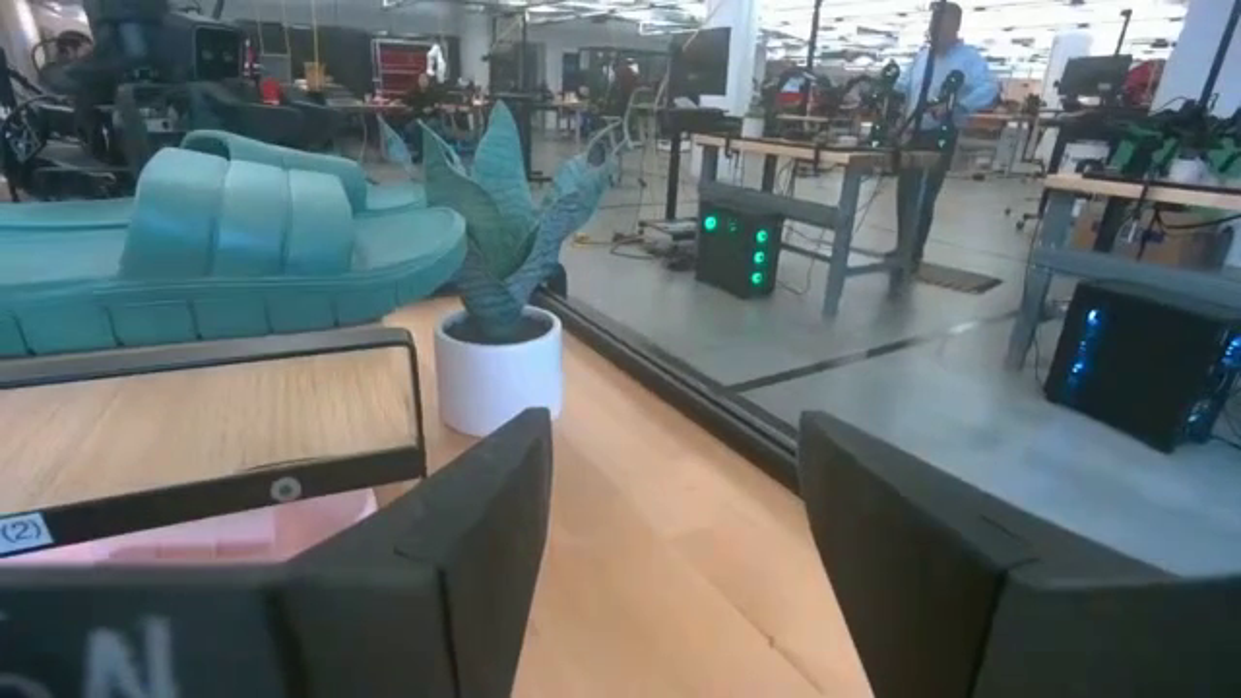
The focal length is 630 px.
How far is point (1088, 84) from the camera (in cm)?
420.8
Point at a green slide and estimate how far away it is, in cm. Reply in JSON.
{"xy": [243, 254], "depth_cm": 23.8}
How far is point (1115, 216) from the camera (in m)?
2.385
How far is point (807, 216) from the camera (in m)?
3.355
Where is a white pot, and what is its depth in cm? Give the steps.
Position in the image: (497, 379)
Opposite edges: (438, 375), (562, 368)
Span in pixels = sqrt((562 - 438)^2 + (375 - 368)^2) = 124 px
Actual span: about 9.2 cm
Distance from the camera = focal length * actual span / span in pixels = 630 * 9.2 / 124 = 46.7 cm
